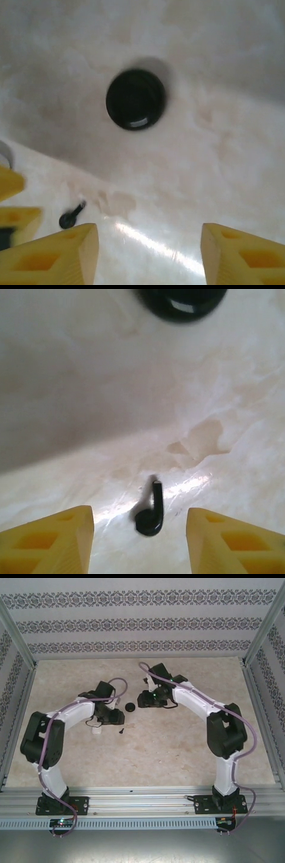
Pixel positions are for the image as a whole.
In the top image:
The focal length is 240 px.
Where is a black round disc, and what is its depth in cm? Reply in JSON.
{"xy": [135, 99], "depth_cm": 18.0}
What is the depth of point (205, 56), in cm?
17.6
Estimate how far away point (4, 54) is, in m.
0.26
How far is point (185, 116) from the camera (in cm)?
18.5
